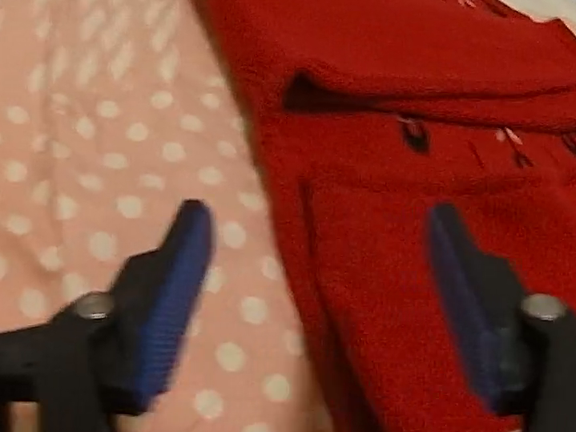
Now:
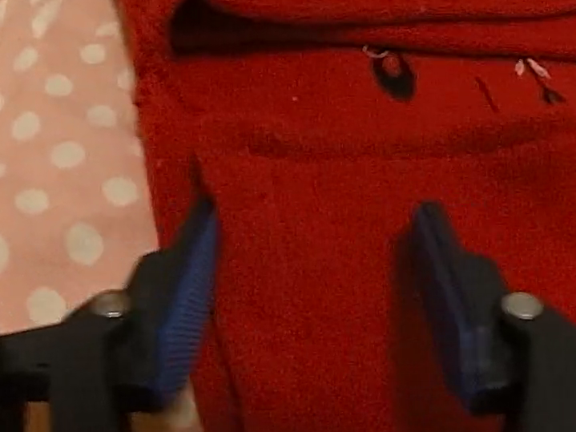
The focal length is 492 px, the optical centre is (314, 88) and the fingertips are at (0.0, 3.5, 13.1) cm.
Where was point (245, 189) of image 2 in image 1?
[335, 206]
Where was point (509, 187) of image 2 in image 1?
[492, 223]
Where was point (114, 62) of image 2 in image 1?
[226, 109]
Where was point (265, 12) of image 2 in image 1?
[341, 87]
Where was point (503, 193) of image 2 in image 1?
[489, 227]
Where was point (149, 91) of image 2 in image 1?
[271, 135]
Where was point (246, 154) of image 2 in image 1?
[332, 183]
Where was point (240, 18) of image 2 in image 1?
[327, 90]
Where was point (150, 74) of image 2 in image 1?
[271, 123]
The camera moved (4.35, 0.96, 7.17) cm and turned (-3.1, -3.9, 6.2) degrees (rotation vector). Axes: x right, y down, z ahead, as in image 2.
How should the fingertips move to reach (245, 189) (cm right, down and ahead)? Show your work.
In image 1: (335, 206)
Lens distortion: small
Without the rotation = (335, 206) rotated by (3.1, 3.9, -6.2) degrees = (379, 174)
Shift in x = 379 - 245 = 134 px
Pixels from centre = 379 - 314 = 65 px
Depth = (focal length * move right - pixels from centre * move ahead) / shift = (492 * 4.35 - 65 * 7.17) / 134 = (2140.2 - 466.05) / 134 = 1674.15 / 134 = 12.5 cm
Right of the camera = (x - centre x) * depth / focal length = (245 - 314) * 12.5 / 492 = -1.8 cm
Down from the camera = (y - centre y) * depth / focal length = (189 - 88) * 12.5 / 492 = 2.6 cm
Offset = (right, down, depth) - fingertips = (-1.8, 2.6, 12.5) - (0.0, 3.5, 13.1) = (-1.8, -0.9, -0.6) cm
If I closed now, would that point be between the fingertips? yes
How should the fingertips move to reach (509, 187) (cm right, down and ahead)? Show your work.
In image 1: (492, 223)
Lens distortion: too large to triangulate
Estimated depth: about 15.3 cm
Right of the camera: about 6.5 cm
Down from the camera: about 3.3 cm
Offset = (right, down, depth) - fingertips = (6.5, 3.3, 15.3) - (0.0, 3.5, 13.1) = (6.5, -0.2, 2.2) cm
If I closed now, would that point be between the fingertips? no
